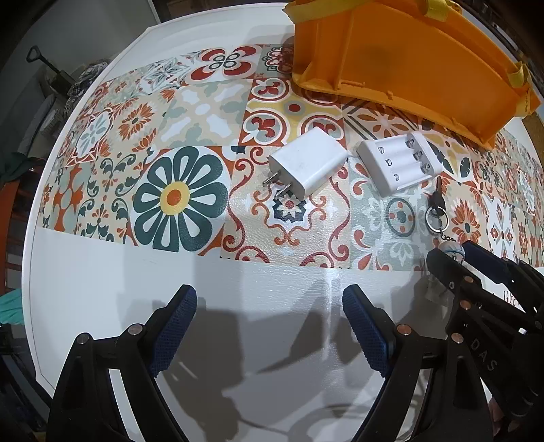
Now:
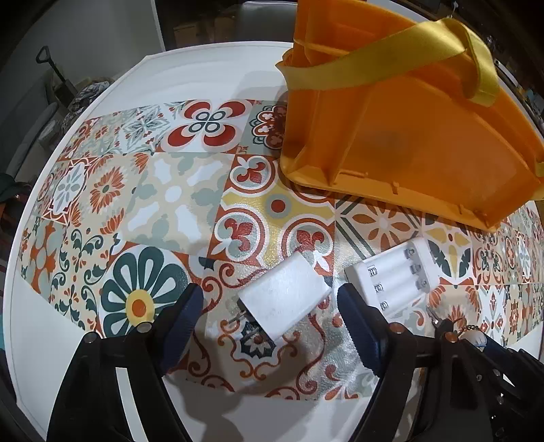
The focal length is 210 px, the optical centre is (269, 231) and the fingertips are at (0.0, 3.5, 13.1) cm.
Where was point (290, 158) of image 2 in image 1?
[300, 73]
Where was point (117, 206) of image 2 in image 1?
[149, 128]
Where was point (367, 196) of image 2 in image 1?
[366, 98]
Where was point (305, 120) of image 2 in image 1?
[309, 45]
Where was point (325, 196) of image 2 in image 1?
[332, 102]
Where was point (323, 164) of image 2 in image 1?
[327, 76]
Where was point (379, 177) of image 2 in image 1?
[375, 87]
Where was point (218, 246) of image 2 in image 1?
[247, 136]
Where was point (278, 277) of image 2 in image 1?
[302, 140]
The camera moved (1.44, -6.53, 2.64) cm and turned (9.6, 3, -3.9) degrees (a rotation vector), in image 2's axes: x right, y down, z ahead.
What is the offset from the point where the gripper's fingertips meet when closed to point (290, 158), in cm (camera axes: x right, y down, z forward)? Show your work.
Match in image 1: (300, 73)
Lens distortion: too large to triangulate
Estimated depth: about 16.2 cm
Right of the camera: about 1.7 cm
Down from the camera: about -5.9 cm
Offset = (right, down, depth) - fingertips = (1.7, -5.9, 16.2) - (0.0, 3.5, 13.1) = (1.7, -9.4, 3.1) cm
Between the fingers? no
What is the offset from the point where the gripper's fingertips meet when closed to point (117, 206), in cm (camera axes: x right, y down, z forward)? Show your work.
Match in image 1: (149, 128)
Lens distortion: too large to triangulate
Estimated depth: about 16.3 cm
Right of the camera: about -14.7 cm
Down from the camera: about -2.4 cm
Offset = (right, down, depth) - fingertips = (-14.7, -2.4, 16.3) - (0.0, 3.5, 13.1) = (-14.7, -5.9, 3.2) cm
Between the fingers? no
